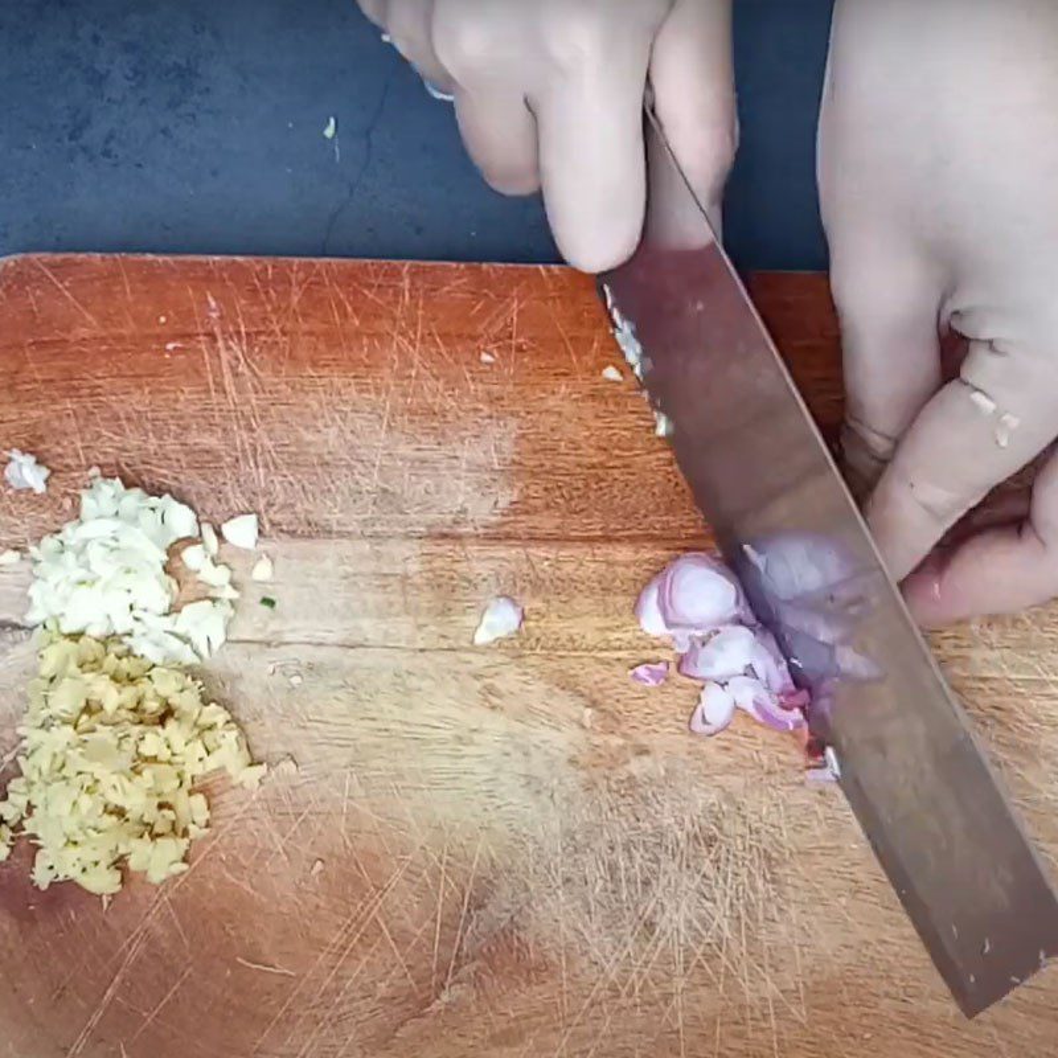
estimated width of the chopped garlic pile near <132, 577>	4.2 centimetres
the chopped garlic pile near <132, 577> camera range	48.7 centimetres
